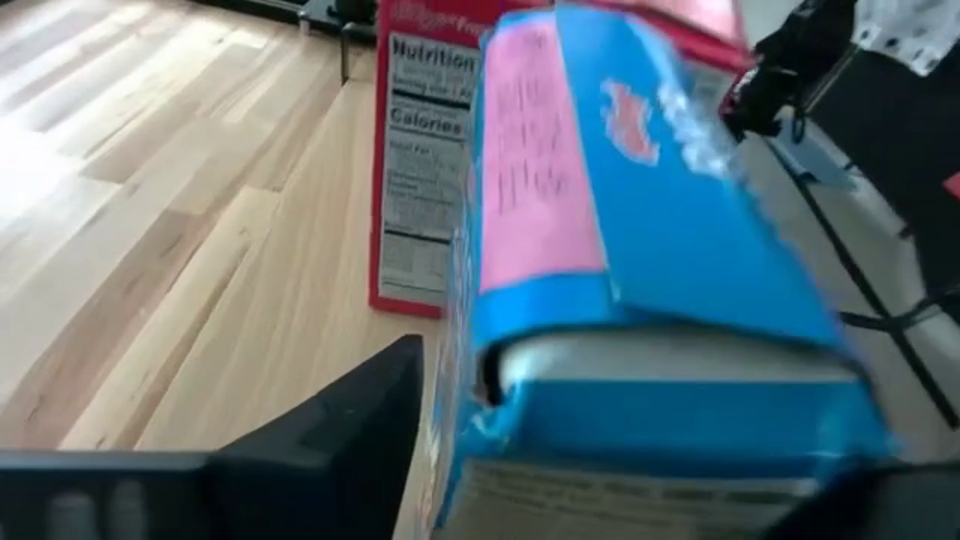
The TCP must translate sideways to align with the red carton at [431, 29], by 0.023 m to the left.
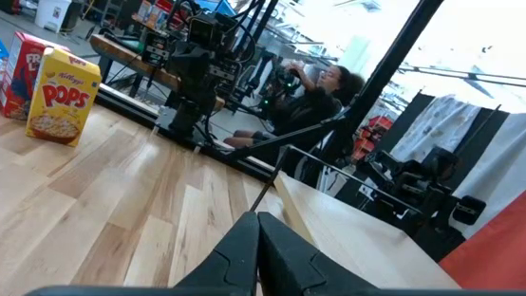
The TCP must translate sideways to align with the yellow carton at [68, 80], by 0.243 m to the left.
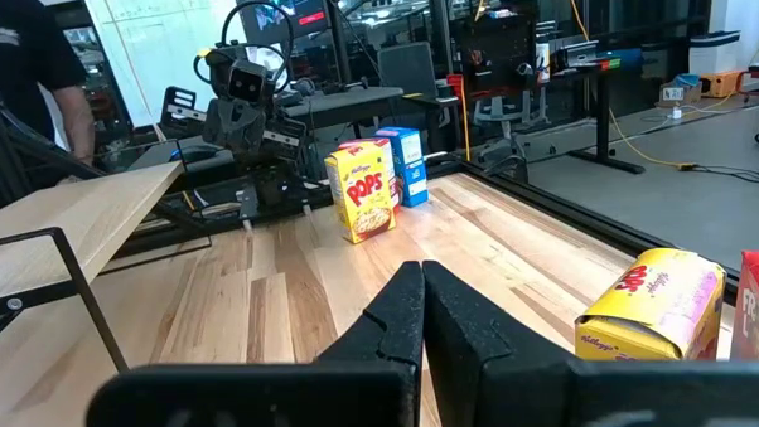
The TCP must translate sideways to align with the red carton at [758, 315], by 0.162 m to the right.
